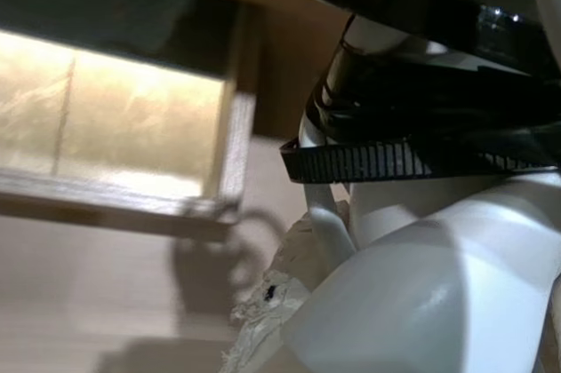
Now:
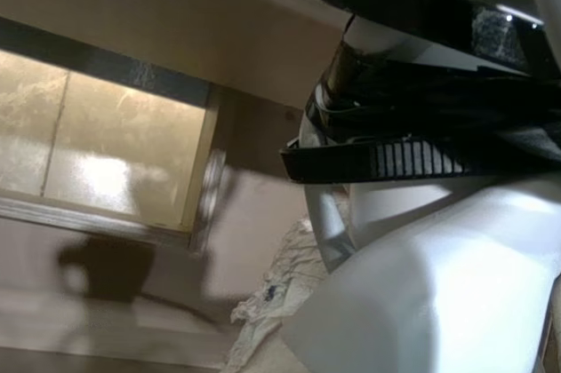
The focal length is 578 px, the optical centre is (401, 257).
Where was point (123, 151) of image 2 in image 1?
[136, 158]
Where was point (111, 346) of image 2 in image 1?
[135, 361]
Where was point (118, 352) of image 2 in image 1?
[144, 367]
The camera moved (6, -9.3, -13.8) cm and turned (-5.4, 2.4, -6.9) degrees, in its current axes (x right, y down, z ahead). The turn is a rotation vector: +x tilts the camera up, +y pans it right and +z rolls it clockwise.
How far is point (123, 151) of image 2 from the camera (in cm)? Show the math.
In image 1: (136, 158)
Lens distortion: small
Corrected for the turn = (136, 158) rotated by (5.4, -2.4, 6.9) degrees = (117, 64)
Parallax in y = 64 - 151 = -87 px
Pixels from centre = 64 - 257 = -193 px
Depth = (focal length × move down - pixels from centre × move ahead) / parallax = (578 × (-9.3) - (-193) × (-13.8)) / (-87) = (-5375.4 - 2663.4) / (-87) = -8038.8 / (-87) = 92.4 cm
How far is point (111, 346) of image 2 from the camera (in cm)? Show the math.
In image 1: (135, 361)
Lens distortion: small
Corrected for the turn = (135, 361) rotated by (5.4, -2.4, 6.9) degrees = (100, 273)
Parallax in y = 273 - 346 = -73 px
Pixels from centre = 273 - 257 = 16 px
Depth = (focal length × move down - pixels from centre × move ahead) / parallax = (578 × (-9.3) - 16 × (-13.8)) / (-73) = (-5375.4 - (-220.8)) / (-73) = -5154.6 / (-73) = 70.6 cm
